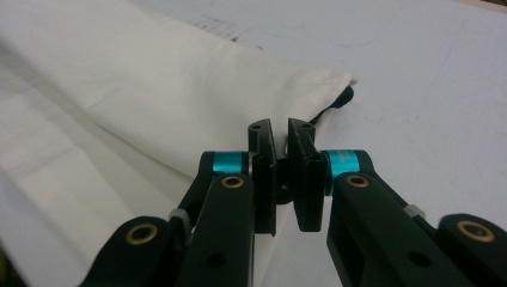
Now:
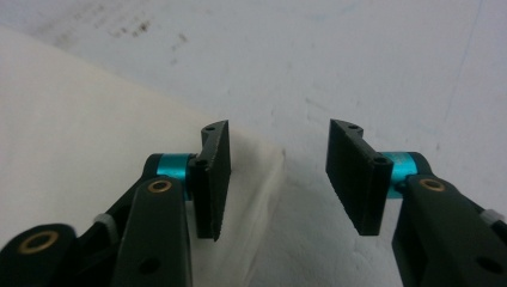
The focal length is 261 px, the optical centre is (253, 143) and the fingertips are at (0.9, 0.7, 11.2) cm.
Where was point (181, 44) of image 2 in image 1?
[259, 52]
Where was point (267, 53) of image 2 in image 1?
[313, 62]
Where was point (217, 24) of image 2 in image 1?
[280, 44]
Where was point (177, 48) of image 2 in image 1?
[256, 53]
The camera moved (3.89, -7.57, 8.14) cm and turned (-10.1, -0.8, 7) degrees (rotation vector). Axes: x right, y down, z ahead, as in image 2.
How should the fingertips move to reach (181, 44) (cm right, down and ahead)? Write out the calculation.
In image 1: (259, 52)
Lens distortion: small
Without the rotation = (259, 52) rotated by (10.1, 0.8, -7) degrees = (248, -4)
Disparity in x = 248 - 181 = 67 px
Pixels from centre = 248 - 253 = -5 px
Depth = (focal length * move right - pixels from centre * move ahead) / disparity = (261 * 3.89 - (-5) * 8.14) / 67 = (1015.29 - (-40.7)) / 67 = 1055.99 / 67 = 15.8 cm
Right of the camera = (x - centre x) * depth / focal length = (181 - 253) * 15.8 / 261 = -4.4 cm
Down from the camera = (y - centre y) * depth / focal length = (44 - 143) * 15.8 / 261 = -6.0 cm
From the fingertips = (right, down, depth) - fingertips = (-4.4, -6.0, 15.8) - (0.9, 0.7, 11.2) = (-5.3, -6.7, 4.6) cm
Would closing now pinch that exact spot? no
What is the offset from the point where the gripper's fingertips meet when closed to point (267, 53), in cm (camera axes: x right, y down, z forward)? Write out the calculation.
In image 1: (313, 62)
Lens distortion: small
Without the rotation = (313, 62) rotated by (10.1, 0.8, -7) degrees = (308, 0)
Disparity in y = 0 - 53 = -53 px
Pixels from centre = 0 - 143 = -143 px
Depth = (focal length * move down - pixels from centre * move ahead) / disparity = (261 * (-7.57) - (-143) * 8.14) / (-53) = (-1975.77 - (-1164.02)) / (-53) = -811.75 / (-53) = 15.3 cm
Right of the camera = (x - centre x) * depth / focal length = (267 - 253) * 15.3 / 261 = 0.8 cm
Down from the camera = (y - centre y) * depth / focal length = (53 - 143) * 15.3 / 261 = -5.3 cm
From the fingertips = (right, down, depth) - fingertips = (0.8, -5.3, 15.3) - (0.9, 0.7, 11.2) = (-0.1, -6.0, 4.1) cm
Would closing now pinch that exact spot? no
